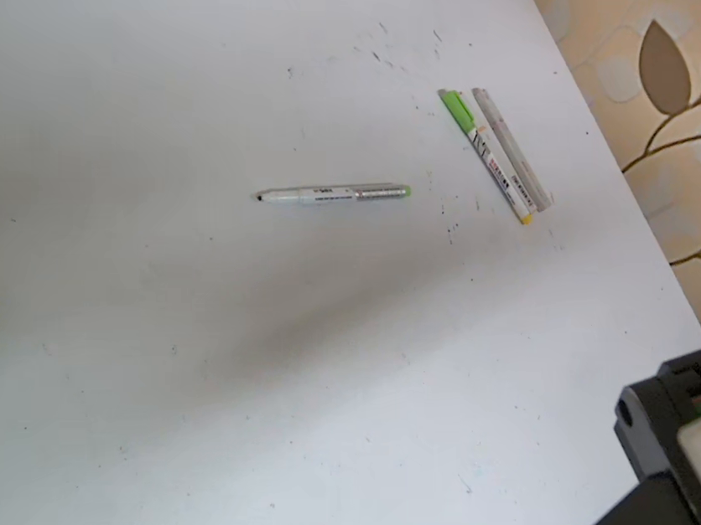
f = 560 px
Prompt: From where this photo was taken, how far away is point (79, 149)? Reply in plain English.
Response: Point (79, 149) sits 34.8 cm from the camera.

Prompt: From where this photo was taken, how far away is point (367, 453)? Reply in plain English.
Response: Point (367, 453) sits 36.3 cm from the camera.

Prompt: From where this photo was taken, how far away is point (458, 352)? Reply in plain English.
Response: Point (458, 352) sits 43.0 cm from the camera.

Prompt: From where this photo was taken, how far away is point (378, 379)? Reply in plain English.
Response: Point (378, 379) sits 38.6 cm from the camera.

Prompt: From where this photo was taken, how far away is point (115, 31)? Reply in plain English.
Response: Point (115, 31) sits 38.8 cm from the camera.

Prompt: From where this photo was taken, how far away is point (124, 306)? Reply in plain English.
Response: Point (124, 306) sits 32.7 cm from the camera.

